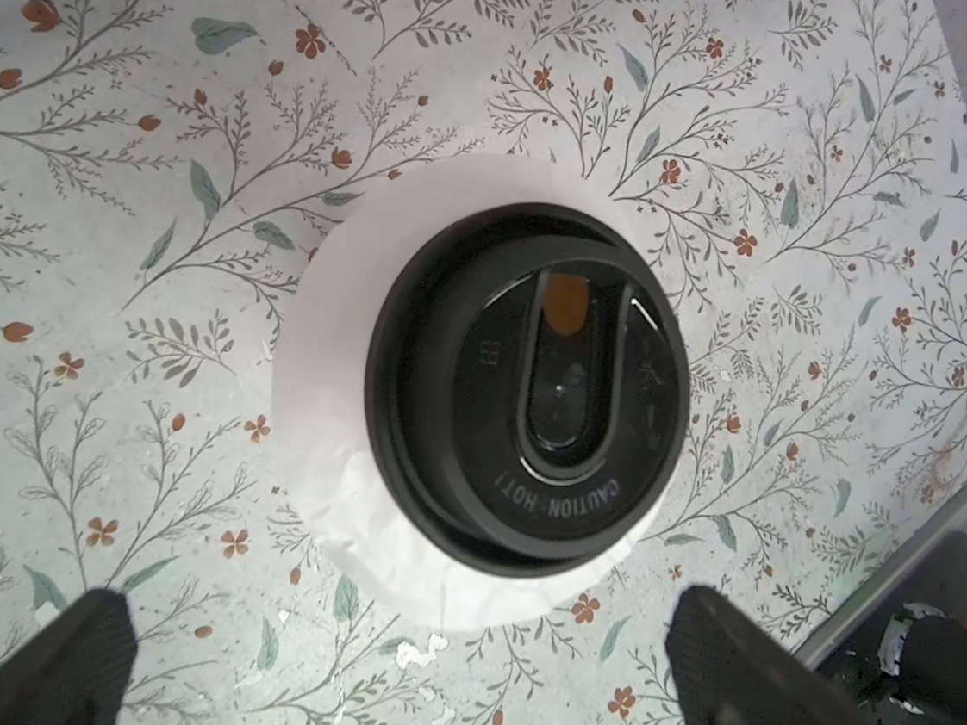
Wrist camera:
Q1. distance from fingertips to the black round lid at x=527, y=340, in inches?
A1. Approx. 2.4 in

